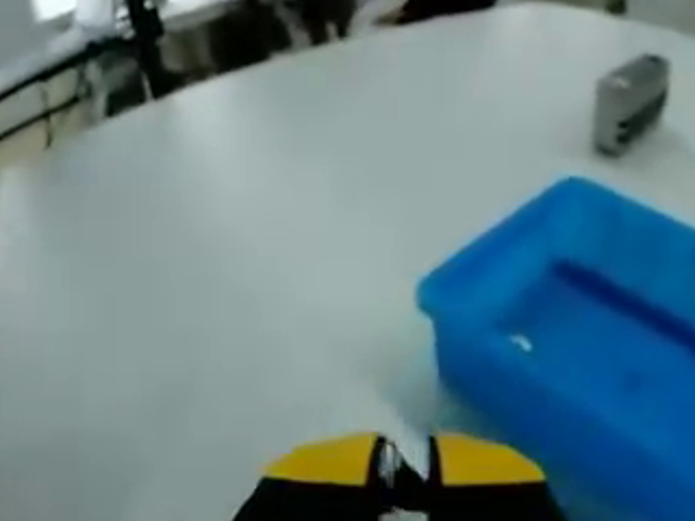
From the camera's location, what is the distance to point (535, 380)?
14.0 centimetres

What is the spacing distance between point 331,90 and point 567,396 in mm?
475

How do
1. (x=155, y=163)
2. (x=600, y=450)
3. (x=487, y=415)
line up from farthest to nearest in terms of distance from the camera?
(x=155, y=163) > (x=487, y=415) > (x=600, y=450)

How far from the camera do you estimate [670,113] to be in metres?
0.39

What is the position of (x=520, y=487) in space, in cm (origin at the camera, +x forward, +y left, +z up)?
(8.0, -3.3, -4.7)

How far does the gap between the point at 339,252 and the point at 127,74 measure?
1.85m

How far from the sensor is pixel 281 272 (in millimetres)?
279

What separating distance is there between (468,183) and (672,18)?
2.35 meters

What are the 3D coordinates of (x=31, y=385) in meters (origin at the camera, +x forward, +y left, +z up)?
(0.224, 0.194, -0.081)

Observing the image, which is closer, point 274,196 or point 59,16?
point 274,196

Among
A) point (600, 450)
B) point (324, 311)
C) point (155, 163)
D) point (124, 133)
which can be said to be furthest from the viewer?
point (124, 133)

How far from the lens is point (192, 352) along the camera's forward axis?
237 mm

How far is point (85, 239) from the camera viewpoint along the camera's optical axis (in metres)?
0.34

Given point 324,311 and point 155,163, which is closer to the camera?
point 324,311

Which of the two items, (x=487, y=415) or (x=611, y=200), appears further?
(x=611, y=200)

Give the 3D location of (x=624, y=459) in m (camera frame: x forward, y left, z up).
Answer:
(0.123, -0.090, -0.071)

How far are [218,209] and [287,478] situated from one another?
0.941 ft

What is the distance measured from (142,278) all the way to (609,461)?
285 millimetres

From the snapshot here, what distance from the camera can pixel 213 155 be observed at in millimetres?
422

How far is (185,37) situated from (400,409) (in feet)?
8.66

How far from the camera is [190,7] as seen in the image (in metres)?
1.64

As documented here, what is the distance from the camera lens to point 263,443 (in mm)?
191

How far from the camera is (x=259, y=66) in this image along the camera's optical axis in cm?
65.6
